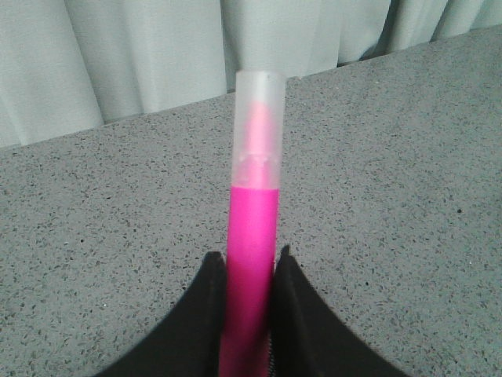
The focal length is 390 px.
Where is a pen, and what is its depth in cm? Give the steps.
Position in the image: (256, 155)
Opposite edges: (229, 223), (276, 225)
Apparent span = √((276 − 229)² + (225 − 223)²) = 47 px
Actual span ≈ 1.3 cm
Depth = focal length × actual span / apparent span = 390 × 1.3 / 47 = 10.8 cm
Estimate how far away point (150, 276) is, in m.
0.265
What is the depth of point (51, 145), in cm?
34.2
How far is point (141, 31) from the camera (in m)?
0.324
